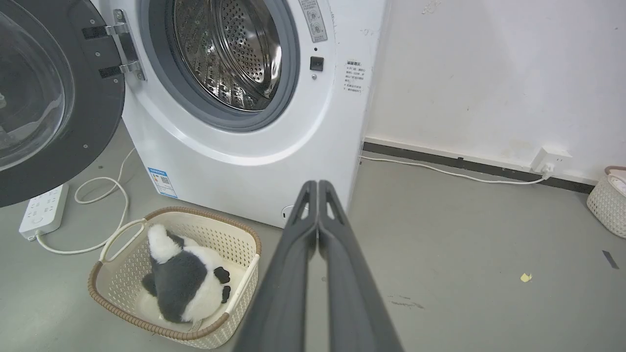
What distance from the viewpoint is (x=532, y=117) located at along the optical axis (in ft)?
2.63

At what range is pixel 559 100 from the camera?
749 mm

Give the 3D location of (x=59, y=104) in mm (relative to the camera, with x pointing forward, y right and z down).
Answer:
(430, -475, -130)

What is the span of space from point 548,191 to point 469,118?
1.429ft

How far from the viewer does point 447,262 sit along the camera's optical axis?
0.66m

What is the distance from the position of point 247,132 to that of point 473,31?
744mm

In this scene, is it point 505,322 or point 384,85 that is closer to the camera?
point 505,322

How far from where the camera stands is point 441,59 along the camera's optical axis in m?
0.78

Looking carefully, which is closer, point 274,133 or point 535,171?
point 274,133

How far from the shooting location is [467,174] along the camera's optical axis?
3.143 ft

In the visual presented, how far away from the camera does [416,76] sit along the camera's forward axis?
2.742 feet

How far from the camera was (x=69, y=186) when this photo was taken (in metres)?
0.84

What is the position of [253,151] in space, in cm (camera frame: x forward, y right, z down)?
(56.1, -13.7, -5.1)

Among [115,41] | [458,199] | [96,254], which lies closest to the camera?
[115,41]

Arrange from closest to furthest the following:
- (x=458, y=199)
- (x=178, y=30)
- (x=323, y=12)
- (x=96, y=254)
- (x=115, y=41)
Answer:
(x=323, y=12)
(x=115, y=41)
(x=178, y=30)
(x=96, y=254)
(x=458, y=199)

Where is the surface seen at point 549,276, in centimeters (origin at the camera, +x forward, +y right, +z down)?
(62.4, 64.8, 28.2)

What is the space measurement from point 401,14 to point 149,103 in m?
0.77

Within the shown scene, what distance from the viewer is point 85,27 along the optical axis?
413 millimetres

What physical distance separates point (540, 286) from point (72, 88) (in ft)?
3.81

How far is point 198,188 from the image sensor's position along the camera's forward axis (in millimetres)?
690

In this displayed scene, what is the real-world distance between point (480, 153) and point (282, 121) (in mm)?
844

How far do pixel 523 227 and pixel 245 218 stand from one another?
0.89 metres

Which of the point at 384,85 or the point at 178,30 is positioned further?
the point at 384,85
